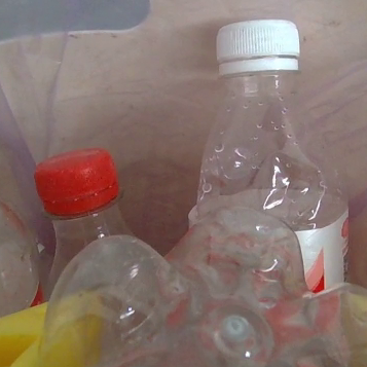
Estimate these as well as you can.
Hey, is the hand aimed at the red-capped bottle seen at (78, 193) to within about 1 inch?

No.

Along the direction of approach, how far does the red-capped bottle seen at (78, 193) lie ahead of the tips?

62 millimetres.

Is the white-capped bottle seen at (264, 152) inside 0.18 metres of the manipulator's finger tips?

Yes.

